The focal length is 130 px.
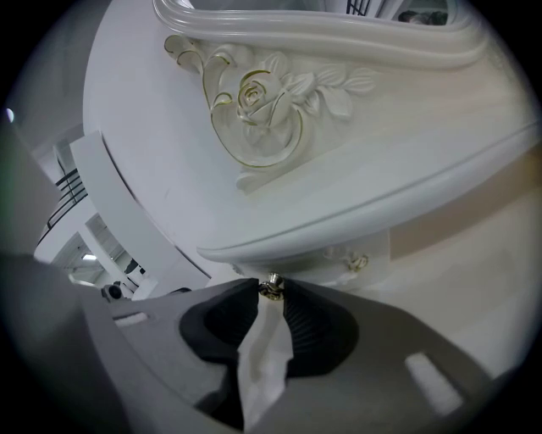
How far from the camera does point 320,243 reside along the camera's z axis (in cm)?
4.8

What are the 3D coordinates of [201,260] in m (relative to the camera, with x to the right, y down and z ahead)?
(-0.422, 0.263, 0.690)

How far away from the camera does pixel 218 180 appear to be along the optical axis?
0.883 ft

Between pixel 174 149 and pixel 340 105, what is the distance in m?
0.36

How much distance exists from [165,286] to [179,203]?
64.6cm

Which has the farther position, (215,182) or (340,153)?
(215,182)

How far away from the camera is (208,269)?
745 millimetres

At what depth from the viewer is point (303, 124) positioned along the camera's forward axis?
0.12 meters

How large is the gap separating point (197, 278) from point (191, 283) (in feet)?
0.19

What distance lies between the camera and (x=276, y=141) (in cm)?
15.1

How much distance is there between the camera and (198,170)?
0.897ft

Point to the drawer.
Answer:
[291, 269]

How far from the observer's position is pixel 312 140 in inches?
5.33

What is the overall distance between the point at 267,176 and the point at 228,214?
0.616ft

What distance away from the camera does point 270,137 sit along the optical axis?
5.89 inches

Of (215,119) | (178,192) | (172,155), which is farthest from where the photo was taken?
(178,192)

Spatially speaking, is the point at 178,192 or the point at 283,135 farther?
the point at 178,192

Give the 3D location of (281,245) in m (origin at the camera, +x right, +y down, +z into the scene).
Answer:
(0.004, 0.013, 0.056)
